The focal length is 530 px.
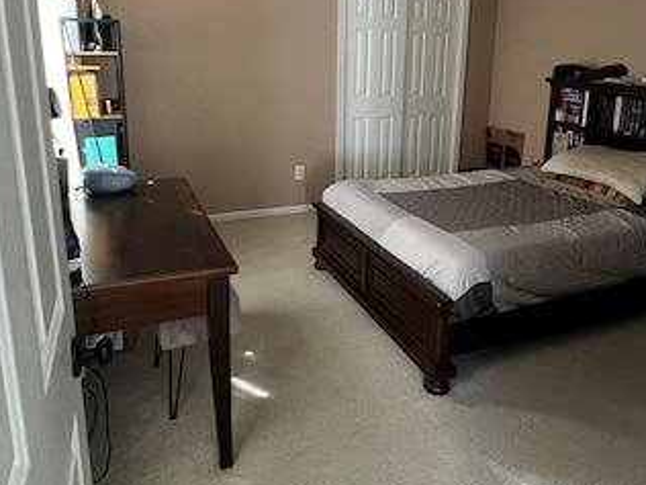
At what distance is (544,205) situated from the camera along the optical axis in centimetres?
291

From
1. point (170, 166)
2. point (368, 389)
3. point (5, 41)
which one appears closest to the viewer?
point (5, 41)

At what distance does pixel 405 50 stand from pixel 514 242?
2.74 meters

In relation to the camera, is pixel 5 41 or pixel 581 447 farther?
pixel 581 447

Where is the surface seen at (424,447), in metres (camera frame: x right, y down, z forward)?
(0.39, 0.74, 2.06)

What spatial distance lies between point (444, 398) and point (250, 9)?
10.3 ft

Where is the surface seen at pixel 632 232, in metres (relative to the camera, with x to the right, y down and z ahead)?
(1.60, -0.06, 2.58)

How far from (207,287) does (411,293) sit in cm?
110

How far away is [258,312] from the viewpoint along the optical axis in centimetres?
302

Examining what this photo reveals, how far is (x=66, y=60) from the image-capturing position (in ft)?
9.02

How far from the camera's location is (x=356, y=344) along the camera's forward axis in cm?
271

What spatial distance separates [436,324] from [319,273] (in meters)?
1.30

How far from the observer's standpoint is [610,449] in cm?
201

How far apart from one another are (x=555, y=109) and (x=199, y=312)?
3389 mm

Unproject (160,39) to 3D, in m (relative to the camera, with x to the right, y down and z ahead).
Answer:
(-1.17, -1.51, 3.81)

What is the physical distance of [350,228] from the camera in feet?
9.89

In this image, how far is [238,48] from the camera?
402cm

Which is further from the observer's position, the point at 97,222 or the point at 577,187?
the point at 577,187

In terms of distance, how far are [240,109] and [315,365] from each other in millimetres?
2404

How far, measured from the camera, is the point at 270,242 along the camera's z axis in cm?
400

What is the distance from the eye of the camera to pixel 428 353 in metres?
2.38

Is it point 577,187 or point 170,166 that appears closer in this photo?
point 577,187

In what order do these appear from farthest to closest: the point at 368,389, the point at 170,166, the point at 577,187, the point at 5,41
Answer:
the point at 170,166
the point at 577,187
the point at 368,389
the point at 5,41
